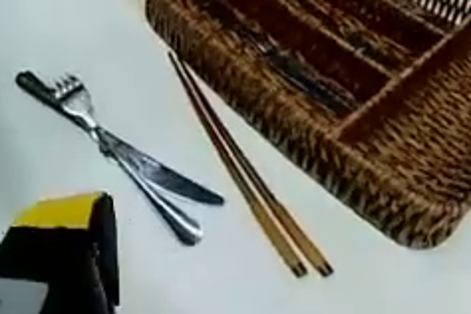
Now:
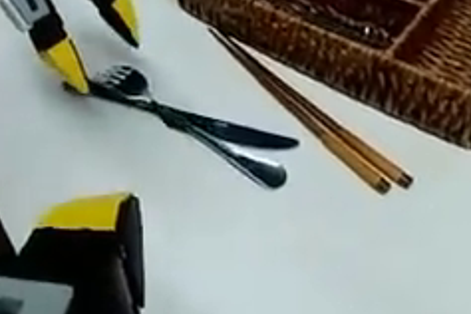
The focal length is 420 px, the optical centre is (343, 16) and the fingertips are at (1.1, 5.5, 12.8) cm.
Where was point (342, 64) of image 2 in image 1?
[288, 128]
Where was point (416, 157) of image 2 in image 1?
[342, 248]
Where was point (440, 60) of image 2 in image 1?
[400, 138]
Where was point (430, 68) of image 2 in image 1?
[385, 149]
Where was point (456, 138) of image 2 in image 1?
[393, 233]
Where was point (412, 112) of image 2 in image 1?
[351, 195]
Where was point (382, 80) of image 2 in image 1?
[325, 157]
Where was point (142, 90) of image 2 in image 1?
[84, 107]
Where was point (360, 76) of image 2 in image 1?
[304, 145]
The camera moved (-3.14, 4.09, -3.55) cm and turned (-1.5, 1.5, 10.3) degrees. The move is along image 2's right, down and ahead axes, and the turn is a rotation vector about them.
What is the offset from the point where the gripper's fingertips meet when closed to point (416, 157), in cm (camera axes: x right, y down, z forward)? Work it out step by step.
Match in image 1: (342, 248)
Lens distortion: too large to triangulate
Estimated depth ≈ 28.6 cm
Right of the camera ≈ 5.2 cm
Down from the camera ≈ 10.1 cm
Offset = (right, down, depth) - fingertips = (5.2, 10.1, 28.6) - (1.1, 5.5, 12.8) = (4.1, 4.6, 15.8) cm
Would closing now pinch that exact spot? no
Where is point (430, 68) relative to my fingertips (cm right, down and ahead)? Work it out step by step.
Match in image 1: (385, 149)
Lens distortion: small
Corrected for the turn = (385, 149) rotated by (1.5, -1.5, -10.3) degrees = (396, 128)
Parallax in y = 128 - 68 = 60 px
Pixels from centre = 128 - 16 = 112 px
Depth = (focal length * move down - pixels from centre * move ahead) / parallax = (420 * 4.09 - 112 * (-3.55)) / 60 = (1717.8 - (-397.6)) / 60 = 2115.4 / 60 = 35.3 cm
Right of the camera ≈ 7.5 cm
Down from the camera ≈ 4.4 cm
Offset = (right, down, depth) - fingertips = (7.5, 4.4, 35.3) - (1.1, 5.5, 12.8) = (6.4, -1.1, 22.5) cm
Would closing now pinch that exact spot? no
